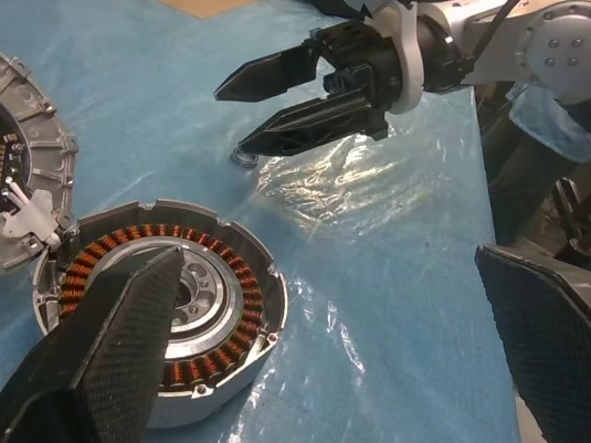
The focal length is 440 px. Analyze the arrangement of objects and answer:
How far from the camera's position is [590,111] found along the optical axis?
28.3 centimetres

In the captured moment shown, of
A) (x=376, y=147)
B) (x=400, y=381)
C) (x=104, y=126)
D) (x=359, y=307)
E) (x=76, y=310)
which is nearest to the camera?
(x=76, y=310)

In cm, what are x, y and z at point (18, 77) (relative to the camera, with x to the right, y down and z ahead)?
(-10.8, -5.6, 16.3)

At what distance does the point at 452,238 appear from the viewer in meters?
0.323

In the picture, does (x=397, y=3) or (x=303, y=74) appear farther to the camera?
(x=303, y=74)

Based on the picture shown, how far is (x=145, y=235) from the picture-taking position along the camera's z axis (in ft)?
0.605

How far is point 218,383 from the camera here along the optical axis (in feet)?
0.457

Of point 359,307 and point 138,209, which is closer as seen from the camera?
point 138,209

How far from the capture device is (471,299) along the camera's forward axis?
27.4 centimetres

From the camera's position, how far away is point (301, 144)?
0.261 m

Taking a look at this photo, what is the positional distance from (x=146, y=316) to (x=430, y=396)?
6.71 inches

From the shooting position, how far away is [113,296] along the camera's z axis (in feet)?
0.234

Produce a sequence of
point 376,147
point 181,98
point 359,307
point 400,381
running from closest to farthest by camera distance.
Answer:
point 400,381
point 359,307
point 181,98
point 376,147

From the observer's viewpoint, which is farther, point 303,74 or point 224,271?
point 303,74

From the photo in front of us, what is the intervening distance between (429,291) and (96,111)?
0.253 meters

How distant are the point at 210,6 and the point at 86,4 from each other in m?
0.169

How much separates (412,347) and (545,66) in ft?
0.623

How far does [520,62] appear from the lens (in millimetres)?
275

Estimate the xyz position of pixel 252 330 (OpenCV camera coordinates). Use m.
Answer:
(-0.016, 0.042, 0.165)

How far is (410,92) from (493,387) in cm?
16.7

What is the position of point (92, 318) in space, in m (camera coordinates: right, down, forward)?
(-0.032, 0.015, 0.067)

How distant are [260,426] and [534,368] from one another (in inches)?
4.77

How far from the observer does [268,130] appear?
0.830 feet
